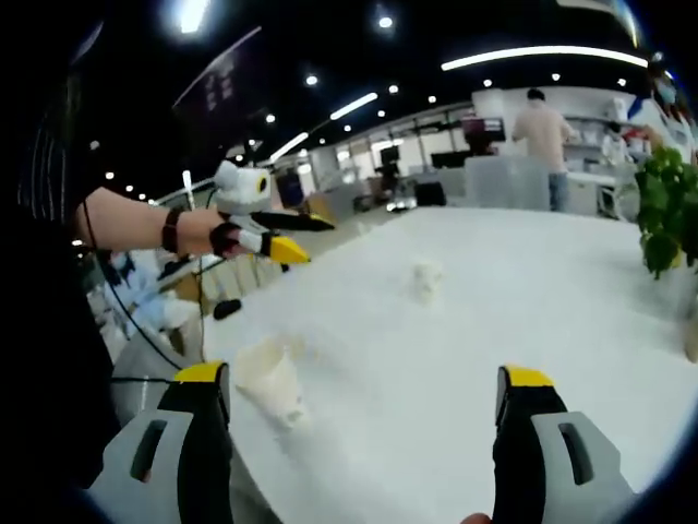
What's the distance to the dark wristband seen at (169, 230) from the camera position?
About 0.243 metres.
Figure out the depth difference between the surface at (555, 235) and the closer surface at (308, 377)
About 0.220 metres.
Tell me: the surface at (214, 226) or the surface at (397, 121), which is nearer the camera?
The surface at (214, 226).
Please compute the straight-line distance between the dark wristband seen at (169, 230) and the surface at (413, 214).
About 1.062 metres.
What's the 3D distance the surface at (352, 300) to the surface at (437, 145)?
About 5.289 metres.
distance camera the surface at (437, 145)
About 4.605 metres.
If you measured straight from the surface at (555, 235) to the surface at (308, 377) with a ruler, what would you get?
About 0.777 metres.
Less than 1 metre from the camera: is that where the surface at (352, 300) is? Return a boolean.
True
